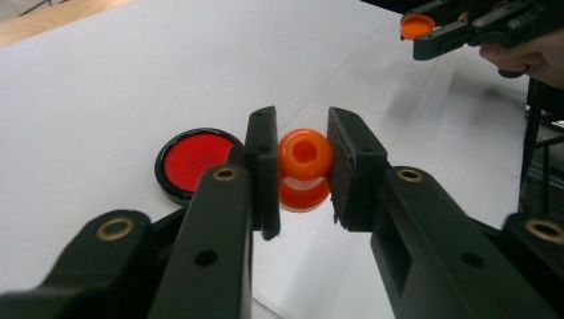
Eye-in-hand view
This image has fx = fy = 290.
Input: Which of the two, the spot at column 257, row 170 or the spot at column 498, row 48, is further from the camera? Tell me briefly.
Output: the spot at column 498, row 48
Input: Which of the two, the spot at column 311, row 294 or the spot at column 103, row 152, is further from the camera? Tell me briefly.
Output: the spot at column 103, row 152
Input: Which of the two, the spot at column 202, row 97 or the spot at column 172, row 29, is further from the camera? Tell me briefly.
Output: the spot at column 172, row 29
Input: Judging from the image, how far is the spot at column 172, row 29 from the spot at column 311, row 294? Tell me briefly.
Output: ~13.2 in
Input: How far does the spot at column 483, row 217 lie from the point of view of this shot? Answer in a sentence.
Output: It's about 8.8 in away.
